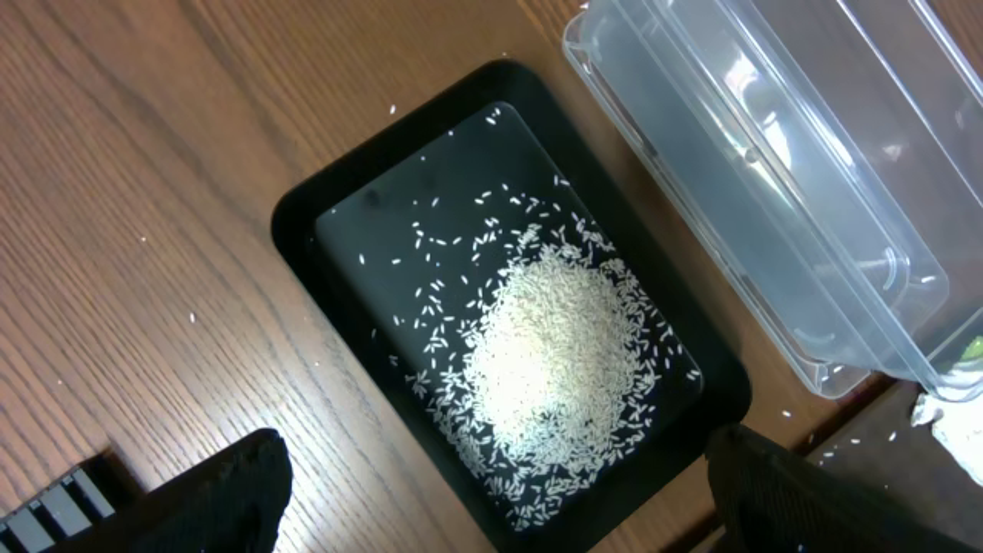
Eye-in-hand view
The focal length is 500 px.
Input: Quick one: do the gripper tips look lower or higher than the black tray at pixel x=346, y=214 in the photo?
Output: lower
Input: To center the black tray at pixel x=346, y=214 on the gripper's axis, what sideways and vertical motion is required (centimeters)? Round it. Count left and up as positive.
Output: 10, -3
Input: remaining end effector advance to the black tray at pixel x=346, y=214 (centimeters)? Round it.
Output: 23
